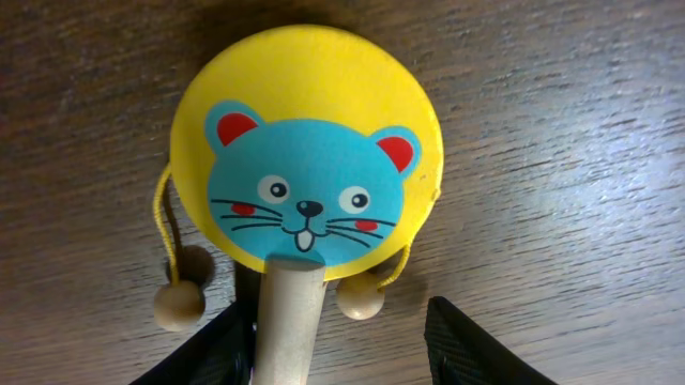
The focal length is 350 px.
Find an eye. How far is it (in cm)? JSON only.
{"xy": [355, 198], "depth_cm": 6.5}
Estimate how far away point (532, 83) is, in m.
0.069
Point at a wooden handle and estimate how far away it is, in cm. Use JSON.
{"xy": [293, 285], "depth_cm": 7.0}
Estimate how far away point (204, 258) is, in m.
0.088
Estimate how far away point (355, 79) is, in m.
0.056
